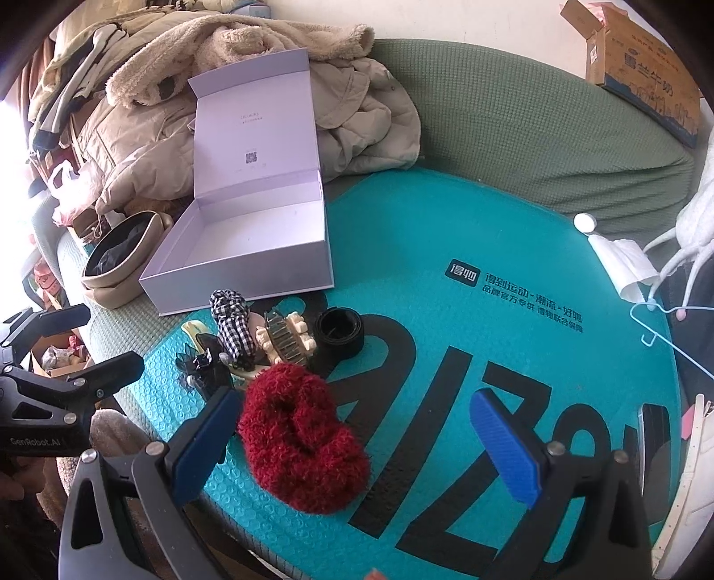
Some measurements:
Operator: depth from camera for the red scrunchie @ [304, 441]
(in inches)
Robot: 6.0 inches.
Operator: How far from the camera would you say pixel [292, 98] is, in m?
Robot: 0.370 metres.
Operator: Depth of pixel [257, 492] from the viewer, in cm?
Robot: 16.1 centimetres.
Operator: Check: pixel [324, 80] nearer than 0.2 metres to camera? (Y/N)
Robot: N.
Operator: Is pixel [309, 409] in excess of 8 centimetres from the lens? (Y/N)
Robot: Y.
